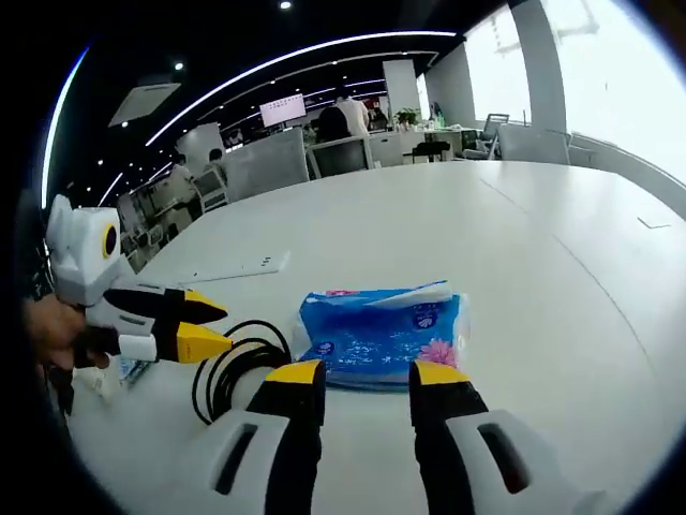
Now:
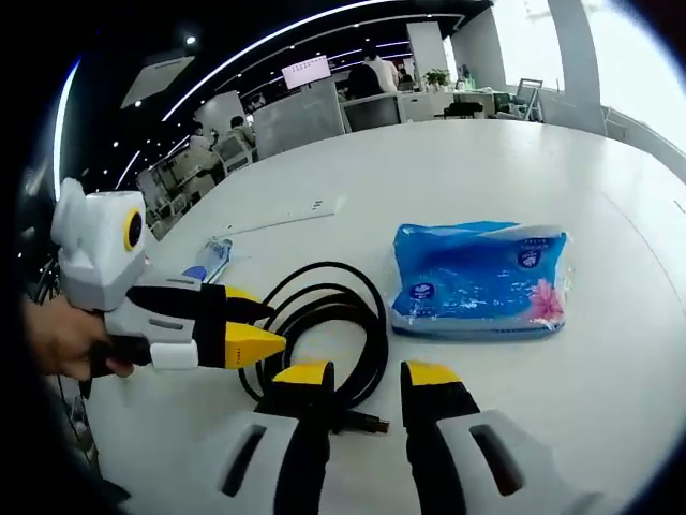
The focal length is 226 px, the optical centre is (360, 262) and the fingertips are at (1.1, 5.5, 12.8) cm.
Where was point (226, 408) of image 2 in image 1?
[185, 430]
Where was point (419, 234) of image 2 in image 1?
[319, 303]
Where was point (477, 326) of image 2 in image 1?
[364, 379]
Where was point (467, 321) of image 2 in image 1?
[357, 375]
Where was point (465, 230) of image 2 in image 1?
[363, 297]
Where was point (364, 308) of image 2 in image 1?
[283, 357]
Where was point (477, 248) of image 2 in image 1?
[370, 314]
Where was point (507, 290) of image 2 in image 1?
[397, 350]
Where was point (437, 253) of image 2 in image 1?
[335, 318]
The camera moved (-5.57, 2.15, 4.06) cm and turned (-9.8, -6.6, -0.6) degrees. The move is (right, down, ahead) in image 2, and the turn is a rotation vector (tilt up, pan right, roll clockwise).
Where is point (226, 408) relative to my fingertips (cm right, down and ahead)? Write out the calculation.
Same point in image 1: (185, 430)
Lens distortion: too large to triangulate
Depth ≈ 14.0 cm
Right of the camera ≈ -11.7 cm
Down from the camera ≈ 12.7 cm
Offset = (right, down, depth) - fingertips = (-11.7, 12.7, 14.0) - (1.1, 5.5, 12.8) = (-12.8, 7.2, 1.2) cm
Would closing now pinch that exact spot? no
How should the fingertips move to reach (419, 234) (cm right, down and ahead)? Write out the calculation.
Same point in image 1: (319, 303)
Lens distortion: small
With the camera's turn undone = (319, 303) rotated by (9.8, 6.6, 0.6) degrees = (346, 263)
Shift in x = 346 - 419 = -73 px
Pixels from centre = 346 - 360 = -14 px
Depth = (focal length * move right - pixels from centre * move ahead) / shift = (226 * (-5.57) - (-14) * 4.06) / (-73) = (-1258.82 - (-56.84)) / (-73) = -1201.98 / (-73) = 16.5 cm
Right of the camera = (x - centre x) * depth / focal length = (419 - 360) * 16.5 / 226 = 4.3 cm
Down from the camera = (y - centre y) * depth / focal length = (234 - 262) * 16.5 / 226 = -2.0 cm
Offset = (right, down, depth) - fingertips = (4.3, -2.0, 16.5) - (1.1, 5.5, 12.8) = (3.2, -7.5, 3.7) cm
Would closing now pinch that exact spot? no
